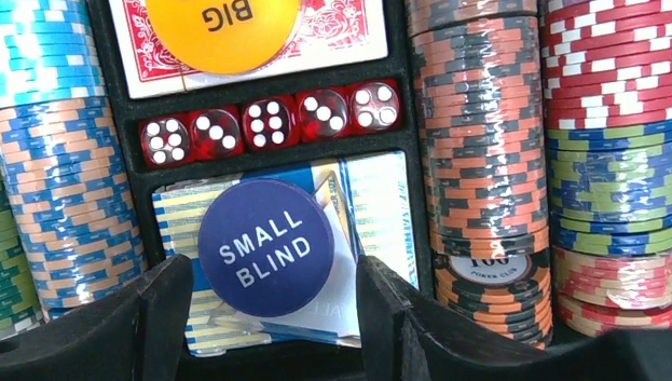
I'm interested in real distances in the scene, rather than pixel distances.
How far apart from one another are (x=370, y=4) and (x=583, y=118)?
3.02 inches

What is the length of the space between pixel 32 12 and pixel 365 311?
0.131 metres

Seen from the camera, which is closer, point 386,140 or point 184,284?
point 184,284

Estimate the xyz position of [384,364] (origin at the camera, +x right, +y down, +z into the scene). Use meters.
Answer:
(0.010, 0.038, 0.102)

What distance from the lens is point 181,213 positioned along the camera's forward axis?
16.2 cm

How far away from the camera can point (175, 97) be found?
16.2 cm

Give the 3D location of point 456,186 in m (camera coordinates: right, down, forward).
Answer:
(0.038, -0.001, 0.154)

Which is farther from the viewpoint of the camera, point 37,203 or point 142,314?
point 37,203

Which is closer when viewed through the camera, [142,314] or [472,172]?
[142,314]

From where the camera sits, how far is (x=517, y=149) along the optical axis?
0.149 meters

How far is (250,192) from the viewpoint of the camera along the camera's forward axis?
0.155 m

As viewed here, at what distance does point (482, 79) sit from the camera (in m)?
0.144

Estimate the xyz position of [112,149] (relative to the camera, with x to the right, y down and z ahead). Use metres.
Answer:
(-0.077, -0.014, 0.155)

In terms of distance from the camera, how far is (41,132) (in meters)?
0.138

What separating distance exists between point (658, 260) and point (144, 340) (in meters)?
0.157

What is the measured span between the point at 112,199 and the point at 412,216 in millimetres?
104

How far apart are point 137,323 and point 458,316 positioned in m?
0.066

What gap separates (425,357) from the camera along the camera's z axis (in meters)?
0.072

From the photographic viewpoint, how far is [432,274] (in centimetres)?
17.5

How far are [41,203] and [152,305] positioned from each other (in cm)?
6.7

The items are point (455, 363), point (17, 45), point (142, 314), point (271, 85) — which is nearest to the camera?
point (455, 363)

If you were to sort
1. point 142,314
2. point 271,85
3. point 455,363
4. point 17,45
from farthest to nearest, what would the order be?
point 271,85, point 17,45, point 142,314, point 455,363

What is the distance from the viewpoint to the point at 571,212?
164 mm
